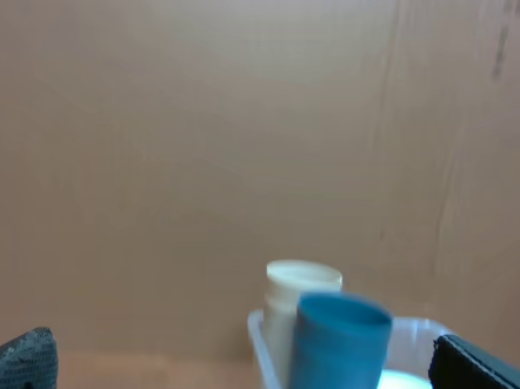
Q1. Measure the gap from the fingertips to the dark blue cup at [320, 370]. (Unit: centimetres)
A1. approx. 27.1 centimetres

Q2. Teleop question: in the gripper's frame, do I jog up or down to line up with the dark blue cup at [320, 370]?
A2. down

